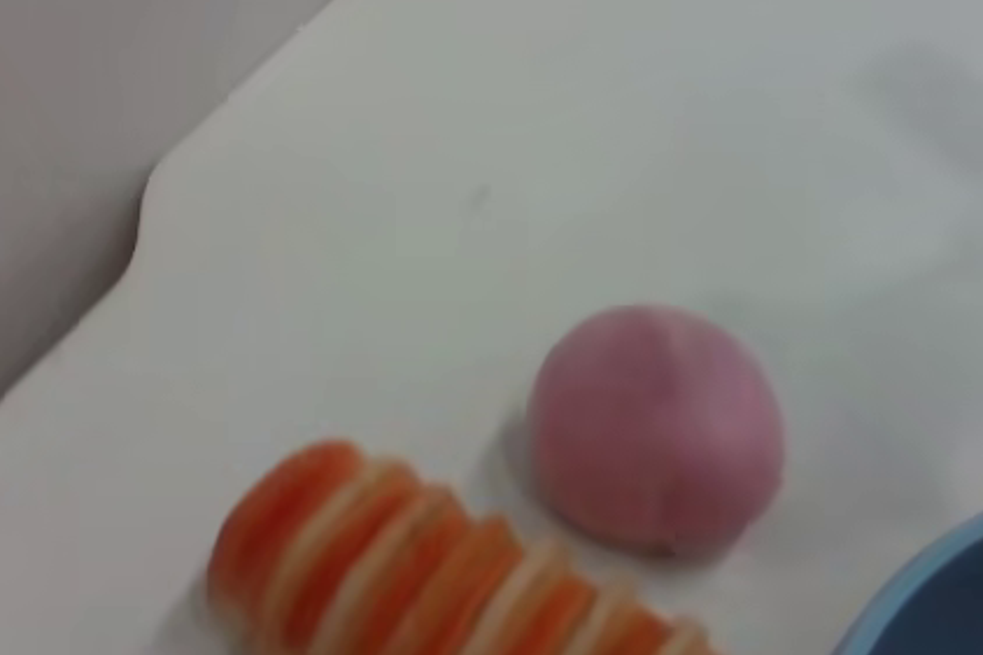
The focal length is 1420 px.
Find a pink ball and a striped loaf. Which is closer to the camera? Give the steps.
Pink ball: at (658, 430), depth ≈ 33.9 cm
Striped loaf: at (494, 653), depth ≈ 30.0 cm
Comparison: 30.0 < 33.9
Closer: striped loaf
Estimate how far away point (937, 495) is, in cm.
37.5
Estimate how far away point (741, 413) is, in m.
0.34
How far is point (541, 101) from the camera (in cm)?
49.5
